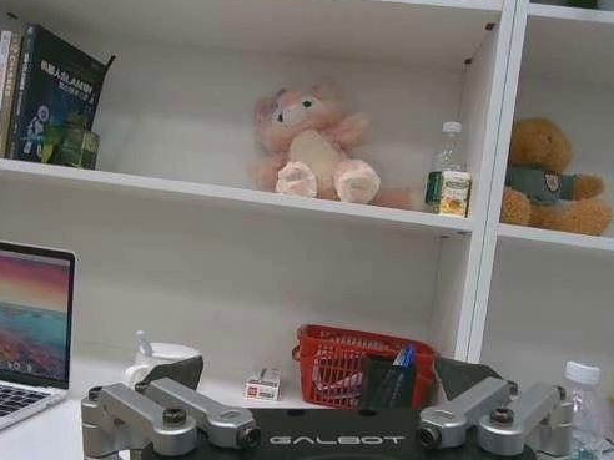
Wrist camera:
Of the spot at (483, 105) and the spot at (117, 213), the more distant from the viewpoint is the spot at (117, 213).
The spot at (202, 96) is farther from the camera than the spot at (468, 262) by 0.26 meters.
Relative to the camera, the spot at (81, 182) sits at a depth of 0.81 meters.
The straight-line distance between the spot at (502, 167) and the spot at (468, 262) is 0.17 meters.
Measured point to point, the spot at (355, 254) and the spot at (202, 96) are 0.49 meters apart.
